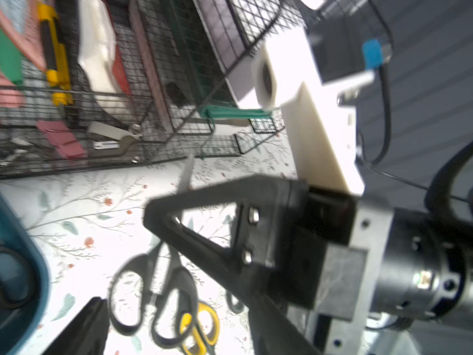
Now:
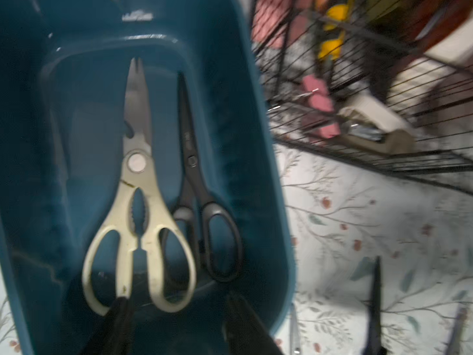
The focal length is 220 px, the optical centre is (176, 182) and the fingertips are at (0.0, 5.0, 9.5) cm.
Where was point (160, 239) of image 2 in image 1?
out of view
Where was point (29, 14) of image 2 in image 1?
out of view
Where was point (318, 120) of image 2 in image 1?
[65, 149]
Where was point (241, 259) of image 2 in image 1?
[31, 279]
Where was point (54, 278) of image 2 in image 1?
out of view
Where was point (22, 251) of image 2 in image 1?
out of view
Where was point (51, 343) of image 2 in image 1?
out of view
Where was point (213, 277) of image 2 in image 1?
[9, 307]
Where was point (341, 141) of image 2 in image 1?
[92, 156]
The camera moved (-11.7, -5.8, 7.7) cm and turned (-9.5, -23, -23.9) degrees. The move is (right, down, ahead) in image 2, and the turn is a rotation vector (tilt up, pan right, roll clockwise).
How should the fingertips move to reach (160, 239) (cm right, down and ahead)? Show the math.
Same point in image 1: out of view, so can't triangulate
Estimated depth ≈ 18.0 cm
Right of the camera ≈ -1.3 cm
Down from the camera ≈ 4.4 cm
From the fingertips = (right, down, depth) - fingertips = (-1.3, 4.4, 18.0) - (0.0, 5.0, 9.5) = (-1.3, -0.6, 8.5) cm
Between the fingers? no
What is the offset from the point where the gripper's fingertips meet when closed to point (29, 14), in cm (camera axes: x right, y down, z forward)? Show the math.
Same point in image 1: out of view, so can't triangulate
Estimated depth ≈ 15.0 cm
Right of the camera ≈ -10.0 cm
Down from the camera ≈ -10.7 cm
From the fingertips = (right, down, depth) - fingertips = (-10.0, -10.7, 15.0) - (0.0, 5.0, 9.5) = (-10.0, -15.7, 5.5) cm
Between the fingers? no
